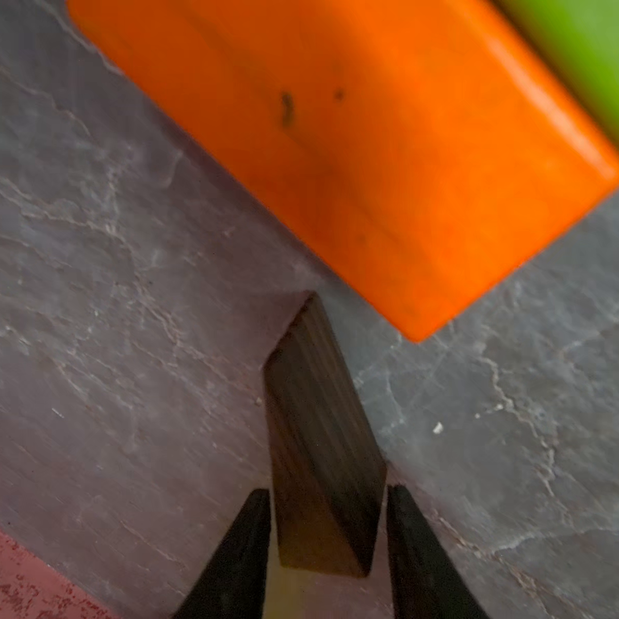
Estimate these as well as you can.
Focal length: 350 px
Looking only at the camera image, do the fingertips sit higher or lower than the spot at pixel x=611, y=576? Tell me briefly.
The fingertips are higher in the camera image.

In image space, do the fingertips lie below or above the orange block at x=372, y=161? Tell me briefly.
The fingertips appear below the orange block at x=372, y=161 in the photo.

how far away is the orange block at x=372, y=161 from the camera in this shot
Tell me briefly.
Approximately 39 mm.

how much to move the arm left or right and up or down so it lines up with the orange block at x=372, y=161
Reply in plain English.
Needs 5 mm right and 84 mm up to point at the orange block at x=372, y=161.

